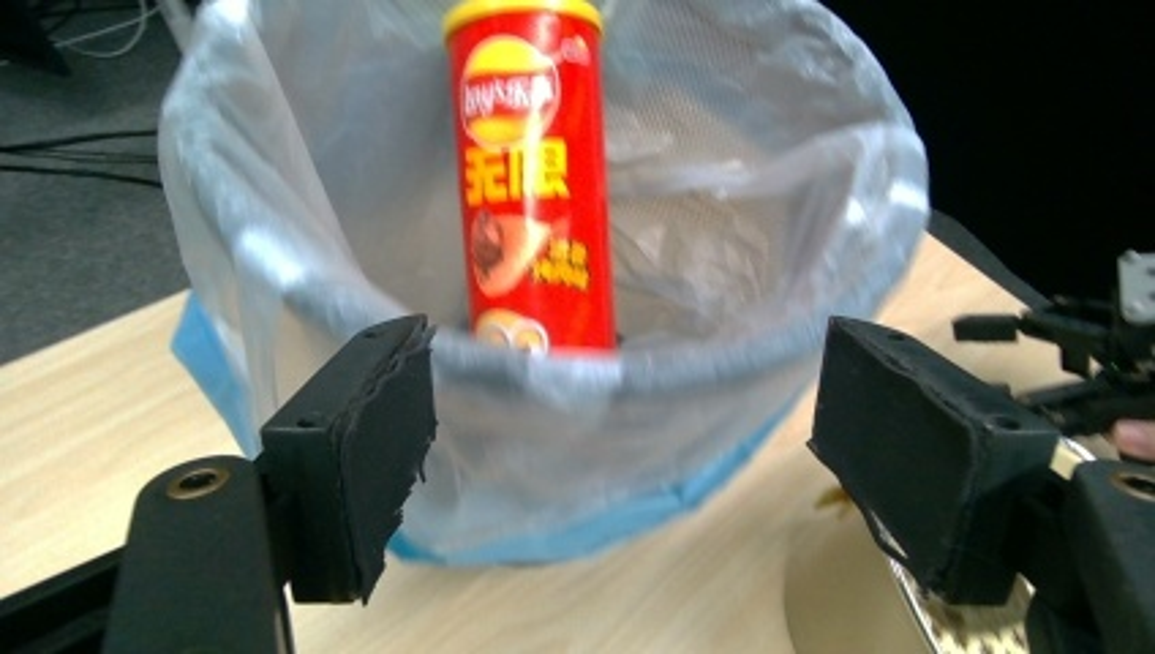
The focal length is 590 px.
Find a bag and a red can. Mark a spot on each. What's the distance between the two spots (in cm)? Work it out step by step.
Bag: pixel (766, 156), depth ~ 26.2 cm
Red can: pixel (524, 44), depth ~ 22.9 cm
Difference in the image plane ~ 11.0 cm
Depth difference = 26.2 - 22.9 = 3.3 cm
Distance = sqrt(difference in the image plane**2 + depth difference**2) = sqrt(11.0**2 + 3.3**2) = 11.5 cm
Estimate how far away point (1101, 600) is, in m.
0.05
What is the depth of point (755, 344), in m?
0.14
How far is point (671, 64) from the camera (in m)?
0.28
